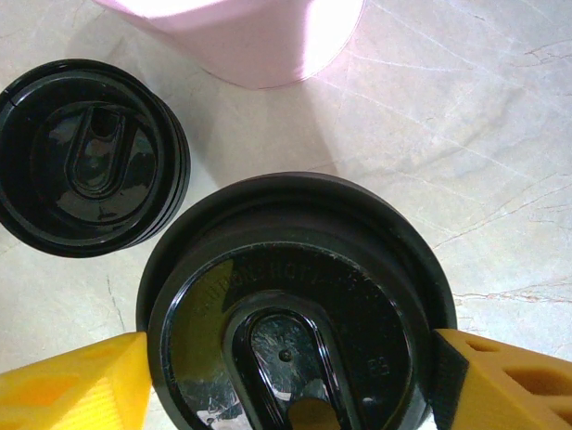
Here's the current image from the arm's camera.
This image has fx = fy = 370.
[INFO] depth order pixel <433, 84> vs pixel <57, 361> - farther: Pixel <433, 84>.
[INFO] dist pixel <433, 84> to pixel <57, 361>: 192 millimeters.
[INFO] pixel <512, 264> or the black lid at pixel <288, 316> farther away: Pixel <512, 264>.
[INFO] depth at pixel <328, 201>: 92 millimeters.
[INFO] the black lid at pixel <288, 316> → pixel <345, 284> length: 16 millimeters.
